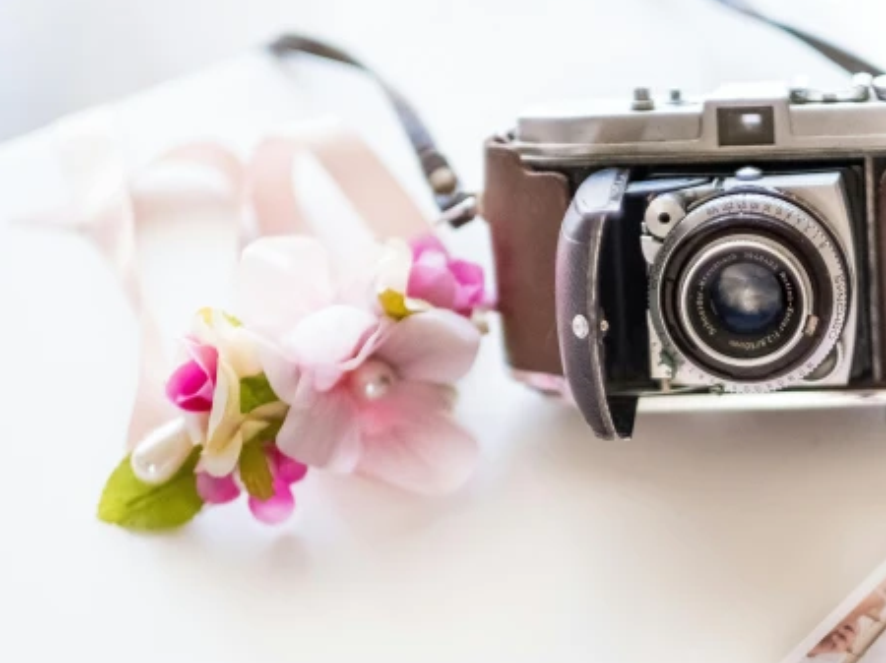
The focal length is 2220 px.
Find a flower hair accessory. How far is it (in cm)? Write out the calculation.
Position in the image: (292, 341)
Opposite edges: (95, 120), (422, 490)
Apparent span = √((422 - 95)² + (490 - 120)²) = 494 px
Real span ≈ 12.0 cm
Distance from the camera = focal length × real span / apparent span = 2220 × 12.0 / 494 = 53.9 cm
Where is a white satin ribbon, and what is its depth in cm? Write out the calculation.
Position in the image: (241, 199)
Opposite edges: (40, 219), (386, 168)
Apparent span = √((386 - 40)² + (219 - 168)²) = 350 px
Real span ≈ 9.8 cm
Distance from the camera = focal length × real span / apparent span = 2220 × 9.8 / 350 = 62.2 cm
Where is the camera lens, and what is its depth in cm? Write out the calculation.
Position in the image: (749, 292)
Opposite edges: (694, 372), (804, 211)
Apparent span = √((804 - 694)² + (372 - 211)²) = 195 px
Real span ≈ 4.5 cm
Distance from the camera = focal length × real span / apparent span = 2220 × 4.5 / 195 = 51.2 cm
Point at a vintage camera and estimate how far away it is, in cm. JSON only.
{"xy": [759, 250], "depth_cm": 50.9}
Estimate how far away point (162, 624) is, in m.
0.510
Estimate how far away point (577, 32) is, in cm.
70.9
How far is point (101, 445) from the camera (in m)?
0.561
